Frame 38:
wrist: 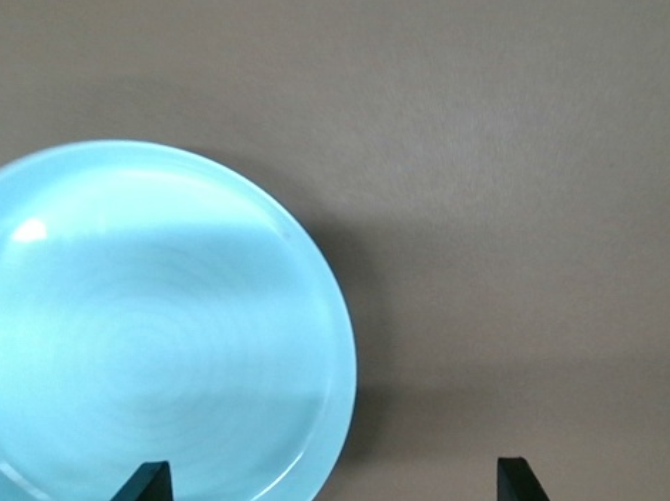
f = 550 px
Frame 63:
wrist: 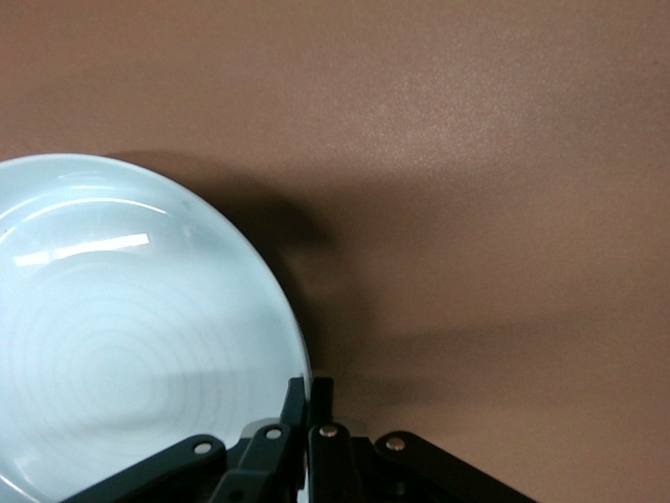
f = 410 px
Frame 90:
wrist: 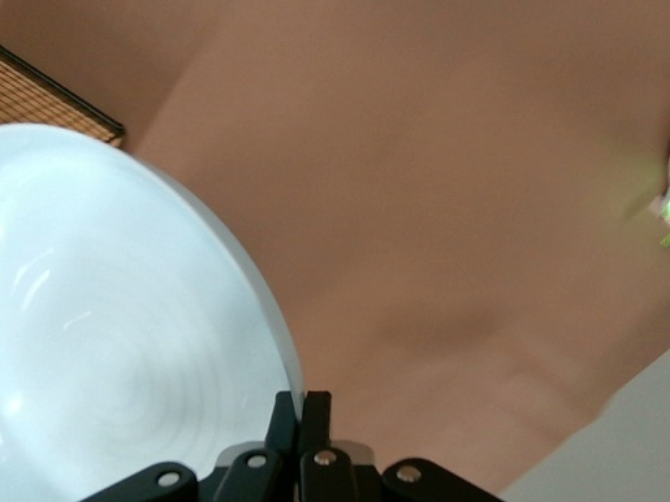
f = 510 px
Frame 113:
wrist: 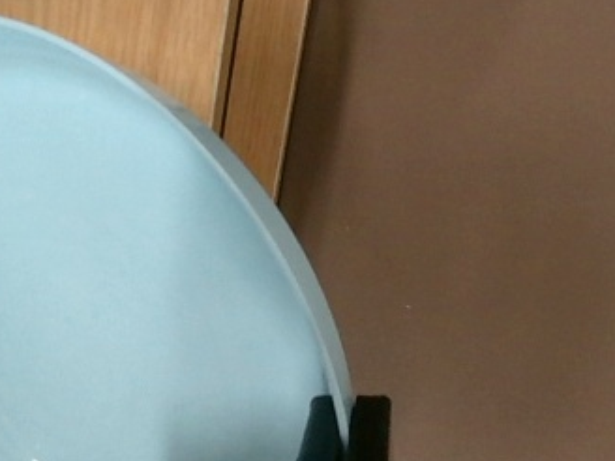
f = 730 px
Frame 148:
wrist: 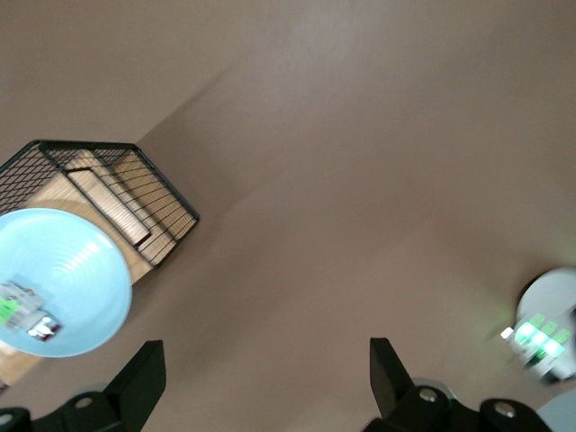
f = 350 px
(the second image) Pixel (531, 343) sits 15.7 cm from the camera.
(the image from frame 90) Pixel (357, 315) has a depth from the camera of 65.6 cm.
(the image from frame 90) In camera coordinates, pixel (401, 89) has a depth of 52.3 cm.
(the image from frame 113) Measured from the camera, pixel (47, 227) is 16.9 cm away.
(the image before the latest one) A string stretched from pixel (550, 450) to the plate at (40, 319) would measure 33.7 cm.
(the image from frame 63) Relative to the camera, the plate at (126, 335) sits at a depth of 16.9 cm.
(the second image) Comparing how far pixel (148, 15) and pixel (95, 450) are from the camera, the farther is pixel (95, 450).
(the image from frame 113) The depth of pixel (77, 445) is 18.6 cm.
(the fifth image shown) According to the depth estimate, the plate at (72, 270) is 39.8 cm from the camera.
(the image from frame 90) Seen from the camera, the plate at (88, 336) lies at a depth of 15.6 cm.
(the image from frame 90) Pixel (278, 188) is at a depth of 57.1 cm.
